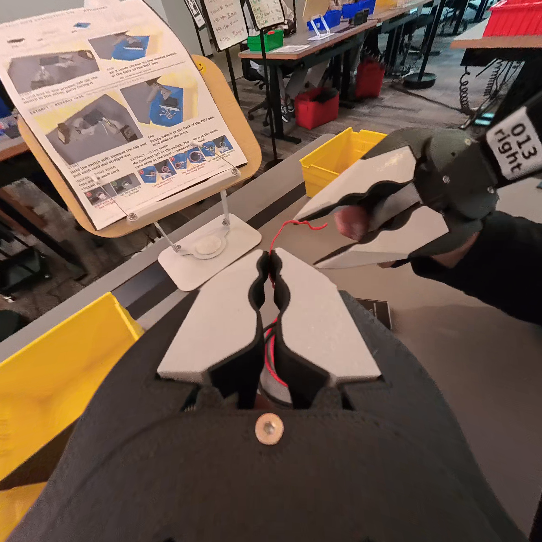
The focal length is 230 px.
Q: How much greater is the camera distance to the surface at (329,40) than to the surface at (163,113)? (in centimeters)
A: 154.5 cm
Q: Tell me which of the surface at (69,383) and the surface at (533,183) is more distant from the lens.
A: the surface at (533,183)
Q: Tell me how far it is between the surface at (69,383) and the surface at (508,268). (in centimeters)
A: 64.8 cm
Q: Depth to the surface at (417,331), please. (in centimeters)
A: 36.7 cm
